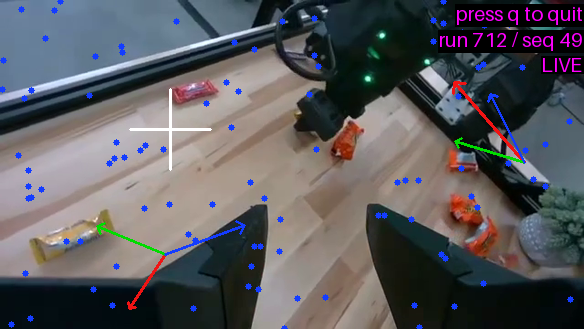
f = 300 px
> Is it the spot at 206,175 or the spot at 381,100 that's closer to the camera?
The spot at 206,175.
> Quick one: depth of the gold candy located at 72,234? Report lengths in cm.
25.2 cm.
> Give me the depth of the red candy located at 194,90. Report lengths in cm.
39.1 cm.
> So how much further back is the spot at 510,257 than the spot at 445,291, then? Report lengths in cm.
43.1 cm.
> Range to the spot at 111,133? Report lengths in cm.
32.3 cm.
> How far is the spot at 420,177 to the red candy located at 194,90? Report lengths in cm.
38.7 cm.
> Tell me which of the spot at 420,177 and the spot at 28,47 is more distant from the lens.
The spot at 28,47.
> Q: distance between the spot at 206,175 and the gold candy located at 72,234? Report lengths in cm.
13.7 cm.
